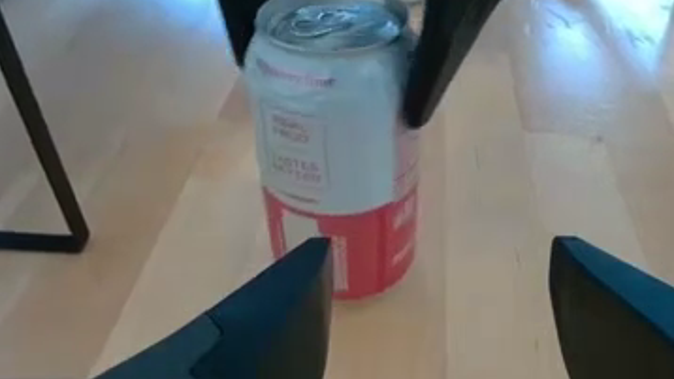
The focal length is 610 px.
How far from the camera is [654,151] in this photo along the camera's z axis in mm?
338

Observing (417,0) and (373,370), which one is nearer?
(373,370)

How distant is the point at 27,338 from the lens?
0.868 feet

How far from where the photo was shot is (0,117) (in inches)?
15.33

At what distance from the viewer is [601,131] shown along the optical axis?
35.6cm

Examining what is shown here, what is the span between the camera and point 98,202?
32.6 centimetres

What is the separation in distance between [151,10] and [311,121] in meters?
0.357

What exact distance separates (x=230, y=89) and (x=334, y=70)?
0.230 meters

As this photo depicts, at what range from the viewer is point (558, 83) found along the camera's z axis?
396 mm

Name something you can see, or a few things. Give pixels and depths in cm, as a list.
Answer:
- red-and-white can (330, 140): 20.1 cm

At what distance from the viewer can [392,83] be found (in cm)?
19.7

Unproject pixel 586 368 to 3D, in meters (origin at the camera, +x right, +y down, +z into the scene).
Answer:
(0.037, 0.027, 0.089)

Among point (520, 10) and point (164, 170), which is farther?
point (520, 10)

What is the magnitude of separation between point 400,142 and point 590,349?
13.3 cm

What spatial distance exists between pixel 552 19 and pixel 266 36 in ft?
1.145

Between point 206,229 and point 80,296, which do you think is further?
point 206,229

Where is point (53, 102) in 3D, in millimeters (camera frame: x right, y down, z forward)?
(-181, -56, 401)

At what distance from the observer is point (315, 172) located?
0.691 ft
